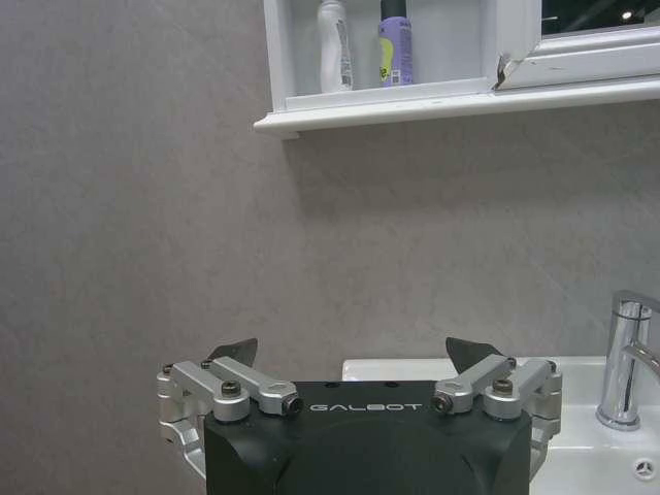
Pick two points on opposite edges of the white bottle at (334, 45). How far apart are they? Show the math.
Real size ≈ 3.6 cm
Opposite edges: (321, 46), (348, 45)
Size in pixels = √((348 - 321)² + (46 - 45)²) = 27 px
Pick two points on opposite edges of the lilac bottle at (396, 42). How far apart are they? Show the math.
Real size ≈ 3.8 cm
Opposite edges: (380, 43), (410, 42)
Size in pixels = √((410 - 380)² + (43 - 42)²) = 30 px
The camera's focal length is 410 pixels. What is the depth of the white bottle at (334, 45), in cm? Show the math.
Depth = focal length × real size / size in pixels = 410 × 3.6 / 27 = 54.7 cm
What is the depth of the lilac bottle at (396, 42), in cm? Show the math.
Depth = focal length × real size / size in pixels = 410 × 3.8 / 30 = 51.9 cm
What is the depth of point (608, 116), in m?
0.549
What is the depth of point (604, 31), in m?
0.439
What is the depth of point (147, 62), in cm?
60.6
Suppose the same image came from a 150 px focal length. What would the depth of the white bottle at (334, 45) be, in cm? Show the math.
Depth = focal length × real size / size in pixels = 150 × 3.6 / 27 = 20.0 cm
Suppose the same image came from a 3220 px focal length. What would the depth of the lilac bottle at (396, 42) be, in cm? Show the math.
Depth = focal length × real size / size in pixels = 3220 × 3.8 / 30 = 407.9 cm
